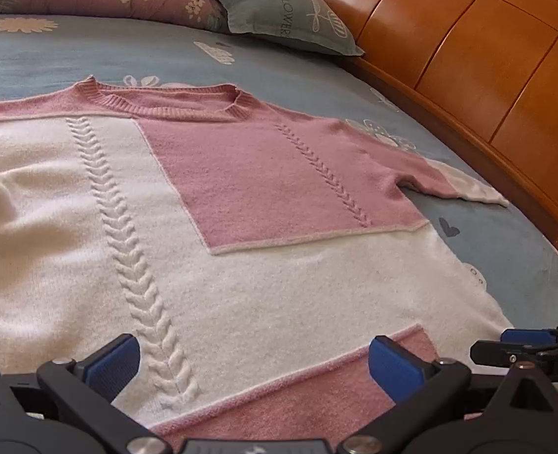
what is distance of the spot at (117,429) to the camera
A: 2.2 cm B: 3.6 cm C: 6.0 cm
C
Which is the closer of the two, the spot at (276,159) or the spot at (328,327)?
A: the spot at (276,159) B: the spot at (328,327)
B
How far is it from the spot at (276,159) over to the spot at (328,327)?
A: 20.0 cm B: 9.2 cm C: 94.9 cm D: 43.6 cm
A
